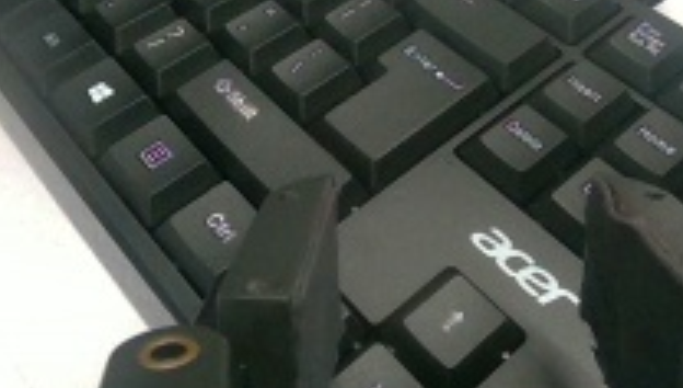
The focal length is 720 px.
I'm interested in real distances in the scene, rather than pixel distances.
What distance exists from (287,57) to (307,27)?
0.015m

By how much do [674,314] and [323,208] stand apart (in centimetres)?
4.2

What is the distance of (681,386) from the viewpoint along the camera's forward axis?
69 millimetres

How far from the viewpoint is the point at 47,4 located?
181 millimetres

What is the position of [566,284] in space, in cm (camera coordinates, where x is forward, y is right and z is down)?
(12.7, 4.1, 1.6)

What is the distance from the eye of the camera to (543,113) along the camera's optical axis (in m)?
0.149

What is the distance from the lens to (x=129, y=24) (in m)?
0.173

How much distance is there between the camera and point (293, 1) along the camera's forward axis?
173 mm

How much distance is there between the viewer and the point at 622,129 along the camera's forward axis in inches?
5.68

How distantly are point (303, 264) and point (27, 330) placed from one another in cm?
9.6

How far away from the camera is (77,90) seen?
0.535 ft

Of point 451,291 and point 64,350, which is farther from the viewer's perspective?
point 64,350

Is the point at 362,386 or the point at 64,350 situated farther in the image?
the point at 64,350

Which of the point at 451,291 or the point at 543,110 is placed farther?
the point at 543,110

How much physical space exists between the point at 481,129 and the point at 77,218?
9.1 centimetres

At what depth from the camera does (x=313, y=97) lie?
15.5cm

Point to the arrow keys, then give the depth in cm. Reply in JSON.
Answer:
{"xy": [428, 376], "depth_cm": 11.9}

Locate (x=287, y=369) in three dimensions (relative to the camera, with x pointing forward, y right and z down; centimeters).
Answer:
(7.2, -0.5, 1.8)
